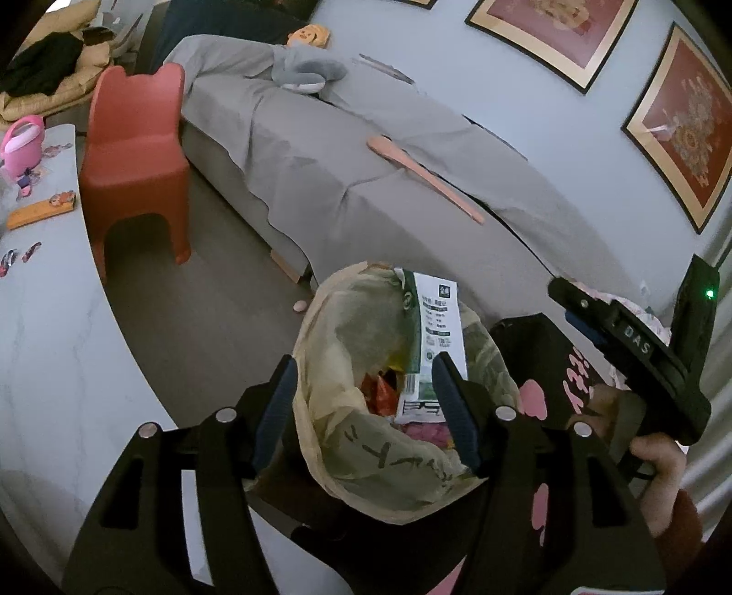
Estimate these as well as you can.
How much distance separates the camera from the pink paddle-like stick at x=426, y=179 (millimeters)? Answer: 827 mm.
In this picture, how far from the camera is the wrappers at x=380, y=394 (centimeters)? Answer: 25.5 cm.
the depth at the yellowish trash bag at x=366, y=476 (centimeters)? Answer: 19.2 cm.
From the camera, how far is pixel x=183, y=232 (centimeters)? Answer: 70.4 cm.
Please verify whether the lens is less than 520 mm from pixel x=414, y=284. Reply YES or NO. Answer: YES.
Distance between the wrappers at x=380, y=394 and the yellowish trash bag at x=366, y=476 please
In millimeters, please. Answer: 83 mm.
